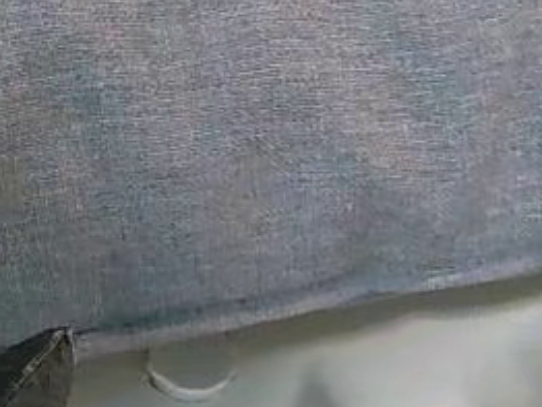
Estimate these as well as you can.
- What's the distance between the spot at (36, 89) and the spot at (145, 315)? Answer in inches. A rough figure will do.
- 2 in
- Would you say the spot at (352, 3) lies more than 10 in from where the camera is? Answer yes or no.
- No.
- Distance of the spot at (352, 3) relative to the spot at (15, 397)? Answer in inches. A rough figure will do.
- I'd say 4 in.
